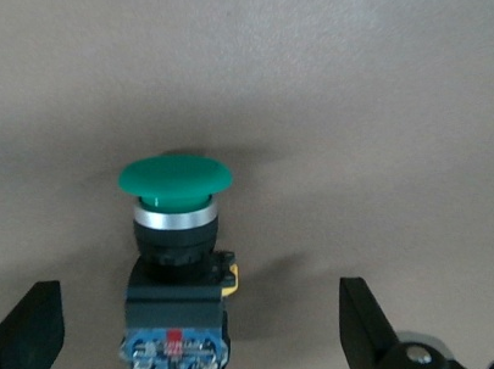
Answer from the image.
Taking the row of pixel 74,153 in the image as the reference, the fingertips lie below it.
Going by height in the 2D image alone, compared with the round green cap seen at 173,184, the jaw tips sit lower.
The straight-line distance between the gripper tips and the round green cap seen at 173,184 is 4 cm.
